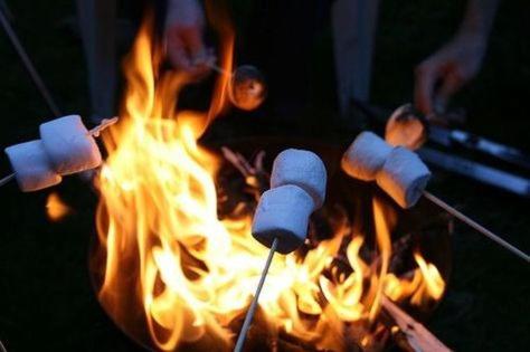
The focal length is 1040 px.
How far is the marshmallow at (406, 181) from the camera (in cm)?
57.5
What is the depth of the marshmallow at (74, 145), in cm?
52.6
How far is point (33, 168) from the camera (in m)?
0.532
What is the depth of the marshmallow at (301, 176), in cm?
50.0
